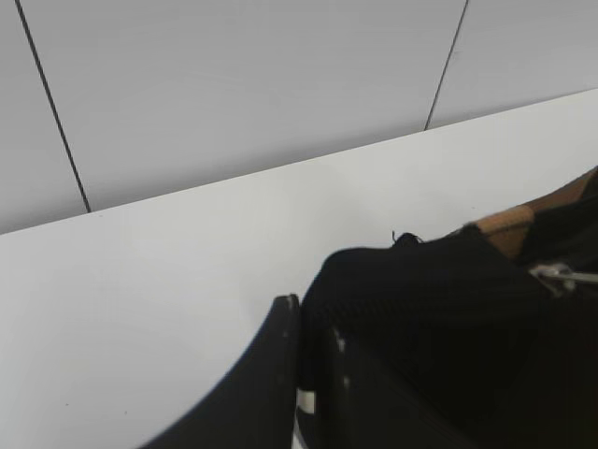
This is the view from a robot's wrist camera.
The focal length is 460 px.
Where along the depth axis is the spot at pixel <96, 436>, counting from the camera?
It's roughly 10.9 inches from the lens.
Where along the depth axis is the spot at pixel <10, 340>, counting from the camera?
It's roughly 12.4 inches from the lens.
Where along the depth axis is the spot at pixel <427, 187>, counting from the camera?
It's roughly 18.3 inches from the lens.
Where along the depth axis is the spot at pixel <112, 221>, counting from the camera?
It's roughly 15.7 inches from the lens.
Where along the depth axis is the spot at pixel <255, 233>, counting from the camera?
It's roughly 15.8 inches from the lens.
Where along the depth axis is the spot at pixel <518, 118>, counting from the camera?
It's roughly 22.6 inches from the lens.
